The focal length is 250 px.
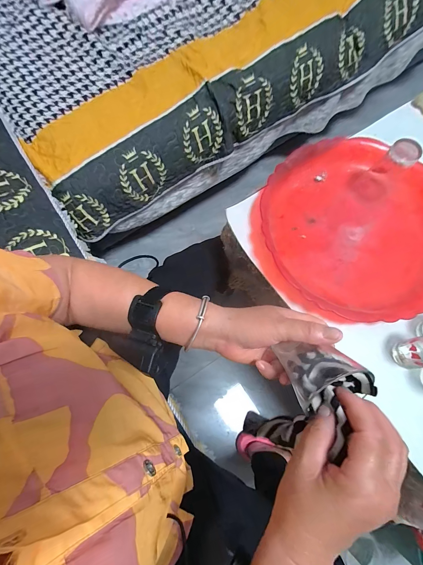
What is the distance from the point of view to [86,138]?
0.67 meters

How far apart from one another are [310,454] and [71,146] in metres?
0.80

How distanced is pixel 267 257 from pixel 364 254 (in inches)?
6.95

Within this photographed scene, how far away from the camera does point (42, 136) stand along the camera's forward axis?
689mm

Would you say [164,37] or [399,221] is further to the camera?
[164,37]

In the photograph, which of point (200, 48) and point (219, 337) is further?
point (200, 48)

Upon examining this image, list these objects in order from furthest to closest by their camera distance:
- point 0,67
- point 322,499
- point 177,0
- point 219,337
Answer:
point 177,0, point 0,67, point 219,337, point 322,499

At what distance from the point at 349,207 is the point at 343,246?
3.49 inches

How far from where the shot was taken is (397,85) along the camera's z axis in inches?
68.61

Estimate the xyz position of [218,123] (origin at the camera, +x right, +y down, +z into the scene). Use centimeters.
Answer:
(0.8, -41.1, 78.1)

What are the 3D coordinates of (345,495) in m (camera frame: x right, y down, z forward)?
(0.094, 0.152, 0.159)

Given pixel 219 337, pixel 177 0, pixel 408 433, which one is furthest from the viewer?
pixel 177 0

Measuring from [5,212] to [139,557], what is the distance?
71.0 centimetres

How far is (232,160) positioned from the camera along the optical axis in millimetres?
933

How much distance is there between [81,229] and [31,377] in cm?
63.3

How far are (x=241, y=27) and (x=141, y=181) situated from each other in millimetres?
542

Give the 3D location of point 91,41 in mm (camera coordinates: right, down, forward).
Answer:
(-338, -632, 791)

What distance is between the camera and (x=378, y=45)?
1.06 meters

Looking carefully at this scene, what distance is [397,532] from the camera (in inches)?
24.22

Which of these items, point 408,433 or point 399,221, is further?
point 399,221

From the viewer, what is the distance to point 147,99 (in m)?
0.74

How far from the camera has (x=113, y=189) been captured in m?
0.69

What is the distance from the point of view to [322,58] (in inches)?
35.94
